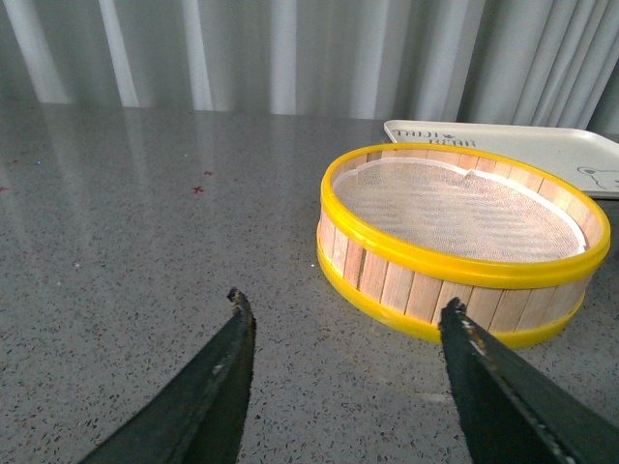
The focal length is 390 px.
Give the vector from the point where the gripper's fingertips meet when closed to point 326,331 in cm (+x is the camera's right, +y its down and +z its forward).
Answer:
(0.3, 4.2, 16.2)

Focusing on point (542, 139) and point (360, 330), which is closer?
point (360, 330)

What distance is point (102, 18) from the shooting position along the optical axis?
65.4cm

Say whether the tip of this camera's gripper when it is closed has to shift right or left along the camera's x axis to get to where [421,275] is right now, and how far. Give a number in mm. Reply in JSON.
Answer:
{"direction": "right", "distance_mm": 61}

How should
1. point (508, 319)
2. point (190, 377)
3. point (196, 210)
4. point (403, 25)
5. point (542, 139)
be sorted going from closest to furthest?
point (190, 377), point (508, 319), point (196, 210), point (403, 25), point (542, 139)

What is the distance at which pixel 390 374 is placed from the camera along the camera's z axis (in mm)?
234

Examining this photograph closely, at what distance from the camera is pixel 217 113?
73.3cm

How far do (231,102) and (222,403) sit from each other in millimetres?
727

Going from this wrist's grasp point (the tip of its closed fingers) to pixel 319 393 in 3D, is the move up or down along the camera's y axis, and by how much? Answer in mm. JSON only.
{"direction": "down", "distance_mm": 68}

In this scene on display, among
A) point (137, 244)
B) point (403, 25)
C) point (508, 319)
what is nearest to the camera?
point (508, 319)

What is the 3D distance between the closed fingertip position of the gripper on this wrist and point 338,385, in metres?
0.141

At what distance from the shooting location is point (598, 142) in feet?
2.227

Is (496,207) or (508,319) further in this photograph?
(496,207)

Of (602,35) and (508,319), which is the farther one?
(602,35)

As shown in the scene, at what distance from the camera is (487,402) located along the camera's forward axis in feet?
0.254

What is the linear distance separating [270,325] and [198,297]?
61mm

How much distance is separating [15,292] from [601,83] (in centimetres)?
90.0

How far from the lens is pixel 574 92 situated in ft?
2.288

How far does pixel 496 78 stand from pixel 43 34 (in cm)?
80.2

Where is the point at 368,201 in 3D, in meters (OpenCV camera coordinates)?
(0.057, -0.034, 0.367)

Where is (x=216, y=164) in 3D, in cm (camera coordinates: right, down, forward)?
(-12.2, -9.6, 51.0)

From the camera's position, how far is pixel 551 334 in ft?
0.874

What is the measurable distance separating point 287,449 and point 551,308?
188 millimetres

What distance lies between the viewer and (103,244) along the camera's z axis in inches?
13.44

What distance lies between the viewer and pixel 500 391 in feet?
0.238

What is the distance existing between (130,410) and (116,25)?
0.665m

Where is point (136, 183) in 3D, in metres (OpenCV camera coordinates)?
(-0.203, -0.064, 0.453)
